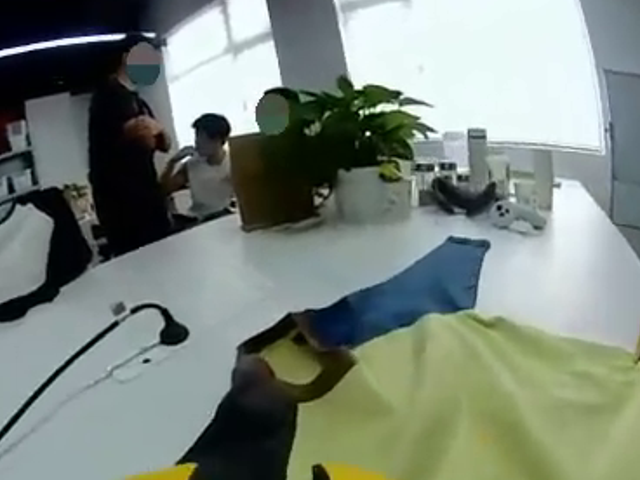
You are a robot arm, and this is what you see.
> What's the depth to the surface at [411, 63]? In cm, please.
Approx. 229.9 centimeters.
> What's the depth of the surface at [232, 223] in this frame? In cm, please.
Approx. 108.8 centimeters.
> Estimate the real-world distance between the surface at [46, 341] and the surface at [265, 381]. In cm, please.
Approx. 40.3 centimeters.
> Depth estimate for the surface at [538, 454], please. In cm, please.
Approx. 18.0 centimeters.
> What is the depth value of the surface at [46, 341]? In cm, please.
Approx. 42.3 centimeters.
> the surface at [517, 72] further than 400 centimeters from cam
No.
